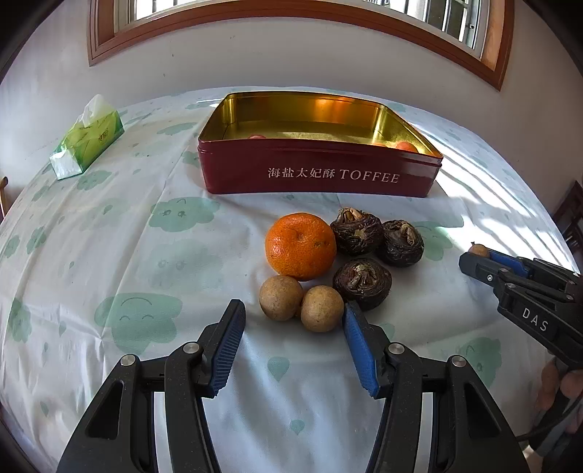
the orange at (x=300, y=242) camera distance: 12.2 cm
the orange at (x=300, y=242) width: 4.1 cm
